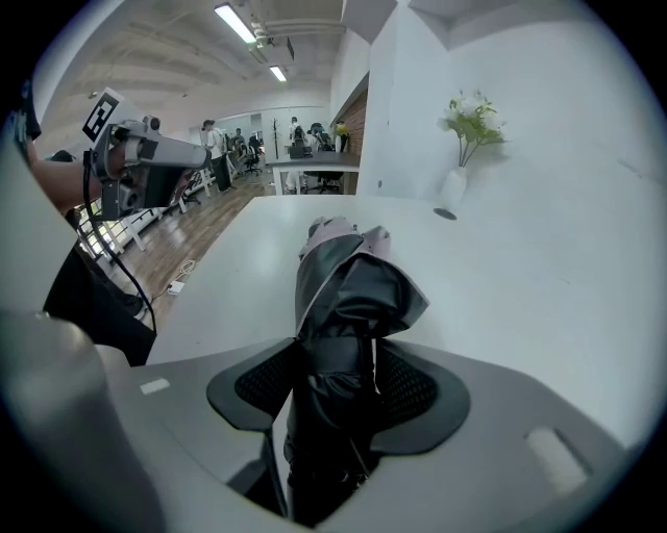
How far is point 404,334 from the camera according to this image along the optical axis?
0.135 m

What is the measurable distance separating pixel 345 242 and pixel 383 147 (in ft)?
1.902

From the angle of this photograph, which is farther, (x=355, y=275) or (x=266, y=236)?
(x=266, y=236)

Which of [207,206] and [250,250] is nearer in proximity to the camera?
[250,250]

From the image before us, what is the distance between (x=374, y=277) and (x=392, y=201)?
36.6 cm

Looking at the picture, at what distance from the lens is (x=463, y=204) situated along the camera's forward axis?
35.9 cm

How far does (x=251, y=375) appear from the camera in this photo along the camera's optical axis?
0.060 metres

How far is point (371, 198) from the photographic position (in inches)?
15.54

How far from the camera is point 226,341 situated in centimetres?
11.9

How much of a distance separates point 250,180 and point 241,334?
4.817m

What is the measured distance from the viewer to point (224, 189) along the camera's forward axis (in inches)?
125.23

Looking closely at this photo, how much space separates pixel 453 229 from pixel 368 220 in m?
0.206

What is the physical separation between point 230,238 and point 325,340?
237mm

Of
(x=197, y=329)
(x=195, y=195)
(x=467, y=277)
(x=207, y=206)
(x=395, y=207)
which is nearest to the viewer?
(x=197, y=329)

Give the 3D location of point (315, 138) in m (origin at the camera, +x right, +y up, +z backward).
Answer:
(-0.281, 1.932, -2.053)

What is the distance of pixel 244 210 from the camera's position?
31.7 centimetres

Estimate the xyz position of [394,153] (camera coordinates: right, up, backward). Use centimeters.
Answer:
(22.1, 40.1, -48.2)

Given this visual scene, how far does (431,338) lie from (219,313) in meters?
0.216

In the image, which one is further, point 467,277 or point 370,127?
point 370,127

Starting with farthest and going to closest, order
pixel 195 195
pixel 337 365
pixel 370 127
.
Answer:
pixel 195 195, pixel 370 127, pixel 337 365

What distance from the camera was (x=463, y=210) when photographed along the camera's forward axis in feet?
1.183

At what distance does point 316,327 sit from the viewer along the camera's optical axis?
0.312ft

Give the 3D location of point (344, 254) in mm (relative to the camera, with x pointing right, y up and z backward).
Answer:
(7, 6, -105)
